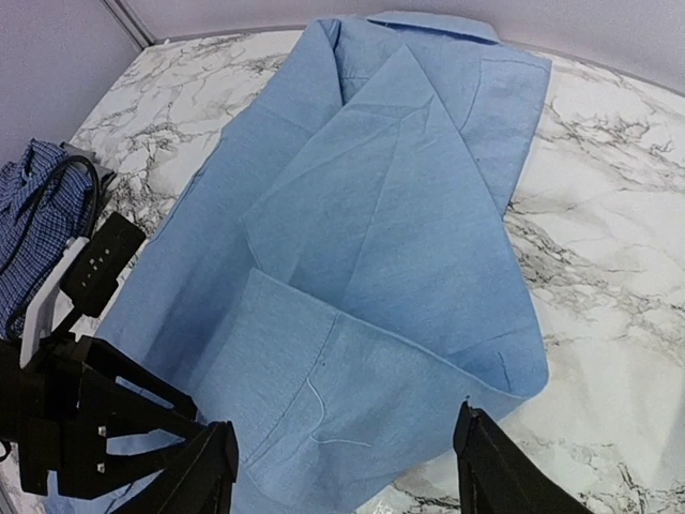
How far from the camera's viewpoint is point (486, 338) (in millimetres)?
202

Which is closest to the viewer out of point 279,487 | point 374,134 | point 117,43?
point 279,487

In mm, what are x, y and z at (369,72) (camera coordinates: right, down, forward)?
(32, -165, 304)

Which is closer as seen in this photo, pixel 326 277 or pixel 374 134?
pixel 326 277

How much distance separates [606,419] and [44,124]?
2.797ft

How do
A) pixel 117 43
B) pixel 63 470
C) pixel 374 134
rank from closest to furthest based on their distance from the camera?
pixel 63 470, pixel 374 134, pixel 117 43

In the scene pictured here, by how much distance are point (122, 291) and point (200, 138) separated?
184 mm

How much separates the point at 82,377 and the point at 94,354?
5.8cm

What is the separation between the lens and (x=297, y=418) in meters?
0.169

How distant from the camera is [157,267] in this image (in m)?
0.300

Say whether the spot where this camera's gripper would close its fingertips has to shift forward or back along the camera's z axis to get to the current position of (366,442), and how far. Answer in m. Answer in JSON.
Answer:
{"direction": "forward", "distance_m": 0.065}

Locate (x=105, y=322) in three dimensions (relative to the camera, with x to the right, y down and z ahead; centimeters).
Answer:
(-21.2, 6.3, 29.3)

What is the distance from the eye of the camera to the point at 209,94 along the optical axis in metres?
0.411

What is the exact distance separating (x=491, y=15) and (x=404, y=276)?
300 mm

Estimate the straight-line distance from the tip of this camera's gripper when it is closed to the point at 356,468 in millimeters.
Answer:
88

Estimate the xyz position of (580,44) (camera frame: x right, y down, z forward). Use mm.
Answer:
(252, -215, 276)

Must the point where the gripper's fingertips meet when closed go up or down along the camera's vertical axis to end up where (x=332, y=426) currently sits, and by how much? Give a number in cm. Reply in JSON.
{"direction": "down", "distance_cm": 2.9}

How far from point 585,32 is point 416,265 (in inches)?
11.88

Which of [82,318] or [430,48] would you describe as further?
[82,318]

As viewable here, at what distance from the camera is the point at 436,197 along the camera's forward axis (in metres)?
0.241

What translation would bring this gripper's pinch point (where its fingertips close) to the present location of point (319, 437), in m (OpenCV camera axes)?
(-0.008, 0.035, 0.068)

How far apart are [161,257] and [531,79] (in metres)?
0.357

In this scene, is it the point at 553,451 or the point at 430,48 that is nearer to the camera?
the point at 553,451

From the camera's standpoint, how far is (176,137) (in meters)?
0.393

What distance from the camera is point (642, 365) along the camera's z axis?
0.545 feet

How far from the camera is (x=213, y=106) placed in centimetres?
39.5

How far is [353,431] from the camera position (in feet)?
0.522
